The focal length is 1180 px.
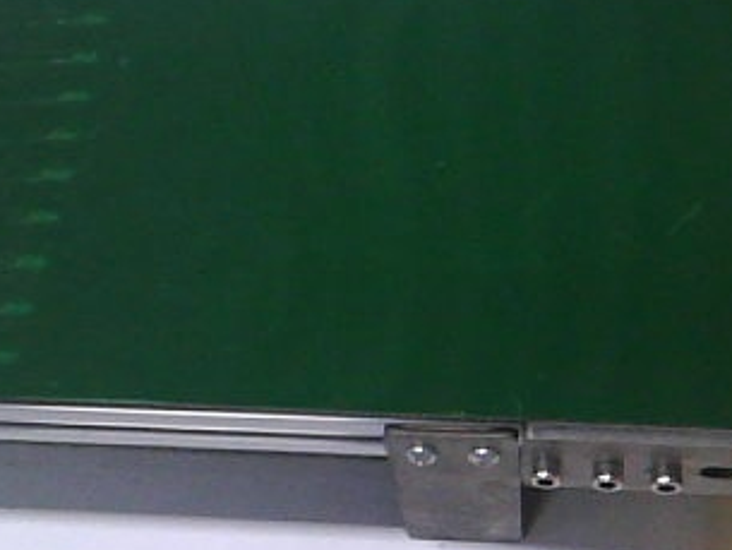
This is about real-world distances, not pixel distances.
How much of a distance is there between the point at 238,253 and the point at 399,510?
3.63 inches

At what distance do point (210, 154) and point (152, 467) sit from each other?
0.327 ft

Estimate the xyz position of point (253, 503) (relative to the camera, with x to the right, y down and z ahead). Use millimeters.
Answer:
(-34, 69, 354)

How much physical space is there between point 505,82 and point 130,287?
0.392 feet

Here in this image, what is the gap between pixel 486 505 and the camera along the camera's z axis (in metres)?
0.31

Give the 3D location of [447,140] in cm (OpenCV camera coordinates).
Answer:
(2.3, -3.7, 33.1)

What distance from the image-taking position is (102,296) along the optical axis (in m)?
0.31

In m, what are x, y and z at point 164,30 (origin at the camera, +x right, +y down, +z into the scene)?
(-0.061, -0.074, 0.366)

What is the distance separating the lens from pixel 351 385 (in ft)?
0.95

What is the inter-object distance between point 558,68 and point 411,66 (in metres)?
0.04

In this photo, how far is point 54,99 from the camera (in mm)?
355

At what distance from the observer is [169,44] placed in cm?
36.2

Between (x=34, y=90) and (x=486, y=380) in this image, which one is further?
(x=34, y=90)

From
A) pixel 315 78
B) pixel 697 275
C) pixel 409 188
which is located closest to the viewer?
pixel 697 275

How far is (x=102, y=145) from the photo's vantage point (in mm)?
343

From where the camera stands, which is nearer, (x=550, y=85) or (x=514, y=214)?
(x=514, y=214)

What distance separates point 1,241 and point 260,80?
8.7 centimetres

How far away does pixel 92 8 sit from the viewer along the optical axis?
37.4cm

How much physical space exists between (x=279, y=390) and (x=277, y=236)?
0.154 ft

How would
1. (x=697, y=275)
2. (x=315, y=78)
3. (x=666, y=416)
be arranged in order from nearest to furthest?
(x=666, y=416) → (x=697, y=275) → (x=315, y=78)

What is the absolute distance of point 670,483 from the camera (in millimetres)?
279

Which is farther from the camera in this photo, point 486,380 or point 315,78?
point 315,78

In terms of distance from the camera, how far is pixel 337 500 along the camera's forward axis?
351 mm
